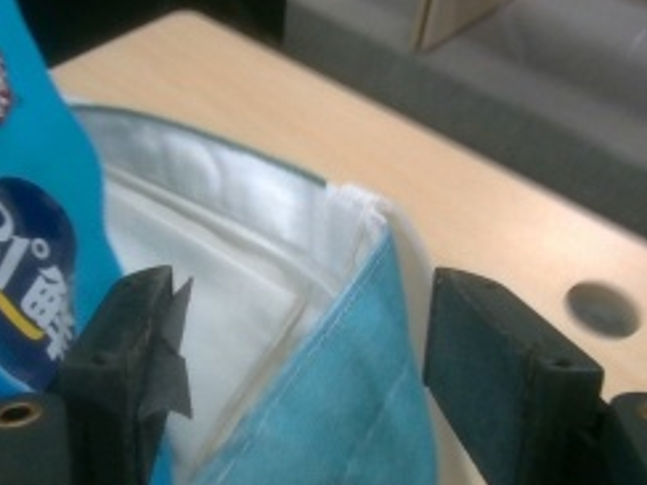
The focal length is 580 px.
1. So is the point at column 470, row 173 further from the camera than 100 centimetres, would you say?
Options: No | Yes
No
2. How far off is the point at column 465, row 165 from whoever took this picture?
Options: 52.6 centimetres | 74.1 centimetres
52.6 centimetres
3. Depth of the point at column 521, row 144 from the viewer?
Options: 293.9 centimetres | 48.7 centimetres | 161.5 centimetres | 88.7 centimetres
161.5 centimetres
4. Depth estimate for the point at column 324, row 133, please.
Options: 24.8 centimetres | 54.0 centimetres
54.0 centimetres
